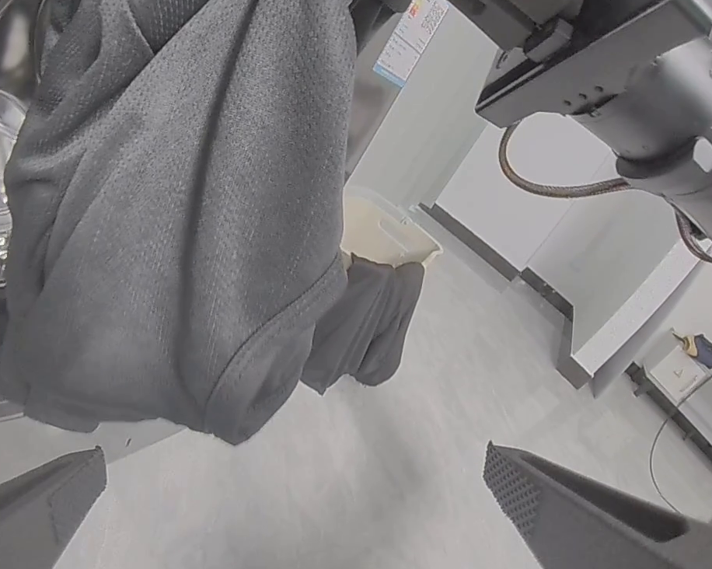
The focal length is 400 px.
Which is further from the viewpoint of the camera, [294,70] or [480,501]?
[480,501]

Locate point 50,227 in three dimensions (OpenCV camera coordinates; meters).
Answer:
(-0.100, -0.018, 0.108)

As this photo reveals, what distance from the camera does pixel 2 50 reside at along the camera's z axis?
282 millimetres

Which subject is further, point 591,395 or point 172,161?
point 591,395

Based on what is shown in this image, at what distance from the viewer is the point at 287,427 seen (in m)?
0.759

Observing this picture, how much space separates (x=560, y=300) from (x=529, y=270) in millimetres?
287

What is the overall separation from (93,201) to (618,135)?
174 mm

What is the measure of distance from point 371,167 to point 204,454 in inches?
52.12

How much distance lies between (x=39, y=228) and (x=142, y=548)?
538 mm

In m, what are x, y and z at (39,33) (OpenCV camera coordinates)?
(-0.329, -0.266, 0.296)

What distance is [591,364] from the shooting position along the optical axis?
171.2cm

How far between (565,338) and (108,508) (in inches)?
88.71

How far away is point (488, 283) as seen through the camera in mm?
2208

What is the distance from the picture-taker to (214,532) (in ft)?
1.726

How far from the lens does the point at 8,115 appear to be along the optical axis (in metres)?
0.340

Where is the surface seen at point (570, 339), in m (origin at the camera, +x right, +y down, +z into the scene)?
(1.153, 0.303, 2.087)

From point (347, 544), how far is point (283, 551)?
12.3 cm

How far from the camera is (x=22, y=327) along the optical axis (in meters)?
0.114

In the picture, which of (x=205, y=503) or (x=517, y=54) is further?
(x=205, y=503)

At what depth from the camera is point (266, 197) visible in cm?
11.1

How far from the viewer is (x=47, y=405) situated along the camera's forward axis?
0.130 metres

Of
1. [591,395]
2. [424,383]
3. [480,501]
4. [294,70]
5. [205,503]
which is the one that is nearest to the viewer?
[294,70]

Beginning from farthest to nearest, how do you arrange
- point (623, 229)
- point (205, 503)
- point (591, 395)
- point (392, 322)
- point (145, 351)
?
1. point (623, 229)
2. point (591, 395)
3. point (392, 322)
4. point (205, 503)
5. point (145, 351)
